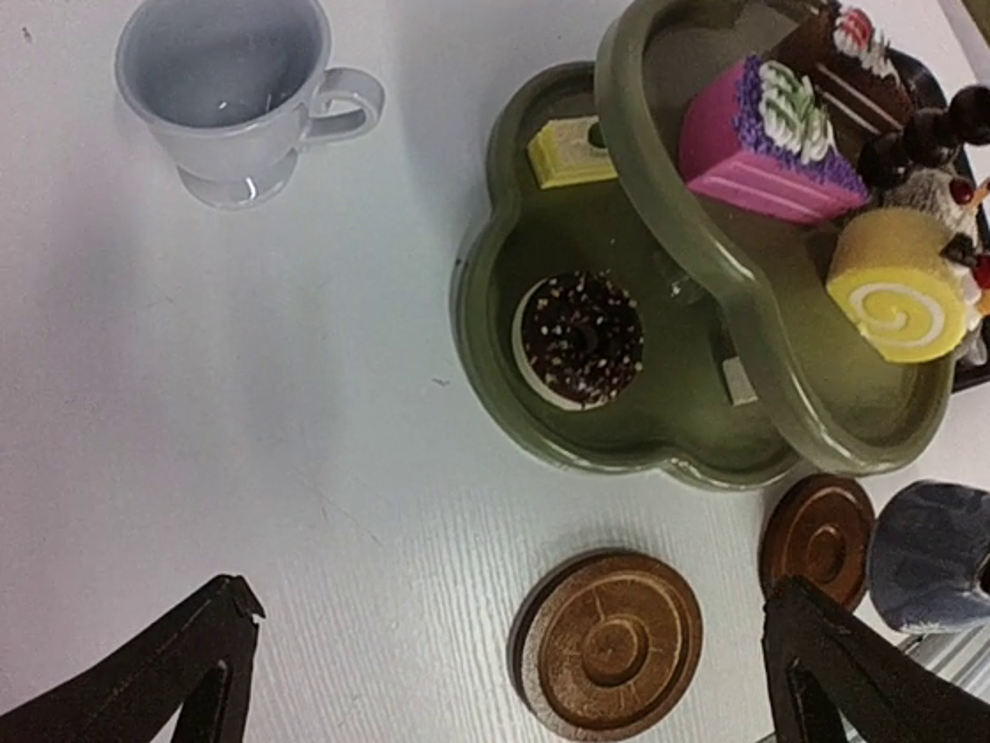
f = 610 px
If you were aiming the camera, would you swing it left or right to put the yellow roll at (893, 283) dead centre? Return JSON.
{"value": "right"}
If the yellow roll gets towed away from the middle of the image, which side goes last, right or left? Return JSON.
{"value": "left"}
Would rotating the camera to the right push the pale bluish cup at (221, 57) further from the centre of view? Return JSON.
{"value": "yes"}
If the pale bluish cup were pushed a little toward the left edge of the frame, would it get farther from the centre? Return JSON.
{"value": "yes"}
